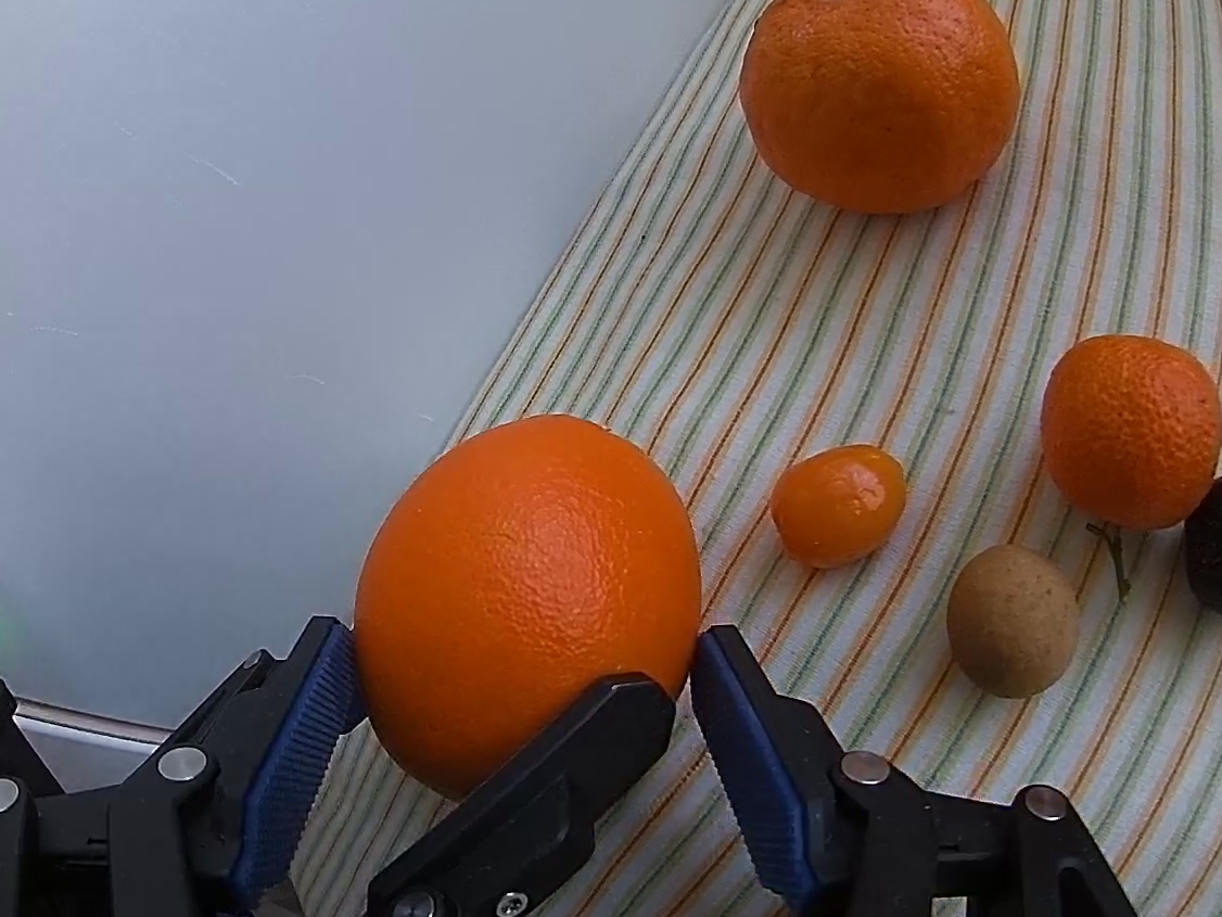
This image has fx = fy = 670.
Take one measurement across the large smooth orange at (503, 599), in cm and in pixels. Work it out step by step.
True size: about 6.4 cm
Edges: (357, 666), (687, 516)
Apparent size = sqrt((687 - 357)^2 + (666 - 516)^2) = 362 px
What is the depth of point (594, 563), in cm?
10.2
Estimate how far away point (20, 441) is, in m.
0.174
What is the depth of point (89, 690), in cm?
21.7
